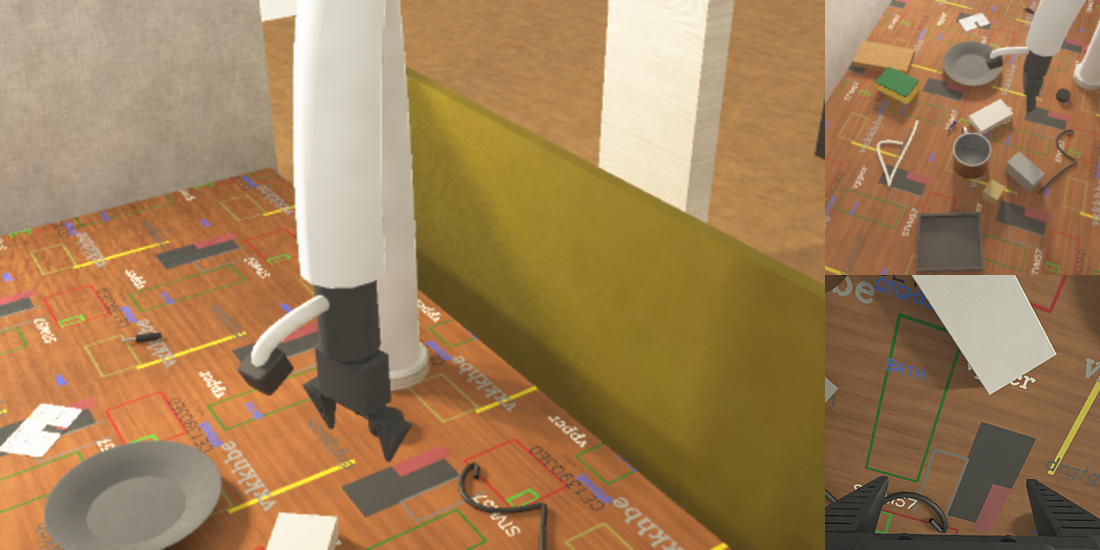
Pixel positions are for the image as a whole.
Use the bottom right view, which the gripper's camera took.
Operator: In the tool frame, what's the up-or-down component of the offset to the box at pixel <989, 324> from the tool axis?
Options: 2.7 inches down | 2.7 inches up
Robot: 2.7 inches up
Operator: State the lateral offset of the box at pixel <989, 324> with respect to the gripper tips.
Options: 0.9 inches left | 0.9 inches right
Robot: 0.9 inches right
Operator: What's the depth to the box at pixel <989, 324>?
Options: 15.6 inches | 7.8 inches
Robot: 7.8 inches
